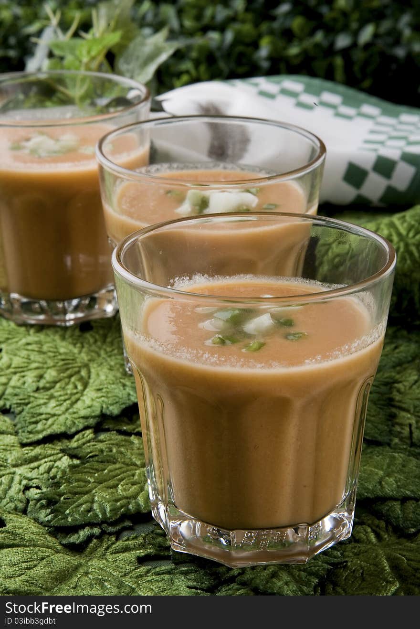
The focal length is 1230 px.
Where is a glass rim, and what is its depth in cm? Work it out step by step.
Position in the image: (255, 300)
Opposite edges: (111, 262), (395, 260)
Span in the image = √((395 − 111)² + (262 − 260)²) = 284 px
True span ≈ 8.3 cm
Distance = focal length × true span ÷ span in the image = 1230 × 8.3 ÷ 284 = 35.9 cm
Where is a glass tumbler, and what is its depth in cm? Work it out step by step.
Position in the image: (253, 375)
Opposite edges: (253, 564), (255, 214)
Span in the image = √((255 − 253)² + (564 − 214)²) = 350 px
True span ≈ 10.6 cm
Distance = focal length × true span ÷ span in the image = 1230 × 10.6 ÷ 350 = 37.3 cm
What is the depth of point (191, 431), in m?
0.370
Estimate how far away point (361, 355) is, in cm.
36.5
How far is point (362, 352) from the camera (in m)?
0.365
